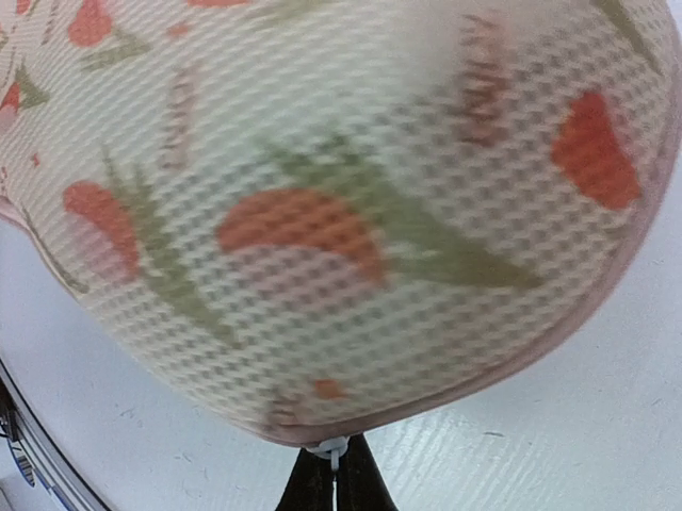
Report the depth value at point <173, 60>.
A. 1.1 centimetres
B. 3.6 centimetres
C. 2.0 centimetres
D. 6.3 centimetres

D.

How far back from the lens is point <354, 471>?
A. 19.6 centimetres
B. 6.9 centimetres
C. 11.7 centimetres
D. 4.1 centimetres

B.

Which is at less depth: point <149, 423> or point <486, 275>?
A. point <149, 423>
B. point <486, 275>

B.

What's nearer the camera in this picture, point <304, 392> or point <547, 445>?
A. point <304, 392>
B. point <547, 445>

A.

